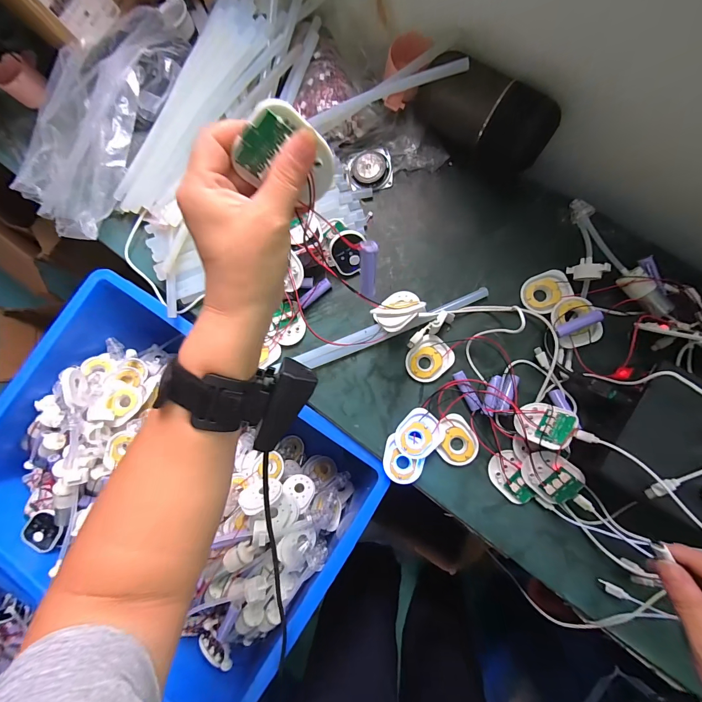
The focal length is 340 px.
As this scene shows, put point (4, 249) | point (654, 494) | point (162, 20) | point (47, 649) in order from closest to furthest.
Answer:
point (47, 649)
point (654, 494)
point (162, 20)
point (4, 249)

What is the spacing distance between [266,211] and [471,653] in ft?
3.461

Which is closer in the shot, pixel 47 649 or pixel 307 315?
pixel 47 649

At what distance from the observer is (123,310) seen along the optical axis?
1.917 feet

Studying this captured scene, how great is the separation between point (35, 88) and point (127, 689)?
2.631ft

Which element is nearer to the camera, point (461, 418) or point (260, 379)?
point (260, 379)

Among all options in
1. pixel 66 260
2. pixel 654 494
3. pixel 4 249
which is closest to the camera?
pixel 654 494

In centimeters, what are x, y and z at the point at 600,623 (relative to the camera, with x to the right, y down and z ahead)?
(26.9, 29.4, 36.4)

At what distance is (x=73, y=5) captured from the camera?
0.467m

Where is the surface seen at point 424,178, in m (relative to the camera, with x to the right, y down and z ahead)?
(0.099, -0.233, 0.456)

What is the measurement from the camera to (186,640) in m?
0.475

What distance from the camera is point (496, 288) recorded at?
1.411 feet

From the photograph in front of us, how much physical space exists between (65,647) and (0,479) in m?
0.577

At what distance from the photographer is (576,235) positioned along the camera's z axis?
0.412 metres

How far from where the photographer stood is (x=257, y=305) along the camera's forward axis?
0.205 m

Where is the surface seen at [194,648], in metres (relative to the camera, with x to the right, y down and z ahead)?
(-0.219, 0.418, 0.473)

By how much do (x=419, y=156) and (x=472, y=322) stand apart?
23.5cm

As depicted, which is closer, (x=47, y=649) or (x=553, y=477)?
(x=47, y=649)

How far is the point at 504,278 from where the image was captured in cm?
43.0

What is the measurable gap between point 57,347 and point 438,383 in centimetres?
57.7

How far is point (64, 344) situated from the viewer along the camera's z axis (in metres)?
0.533

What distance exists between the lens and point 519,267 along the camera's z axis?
0.429 metres

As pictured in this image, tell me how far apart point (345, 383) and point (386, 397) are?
0.057 m
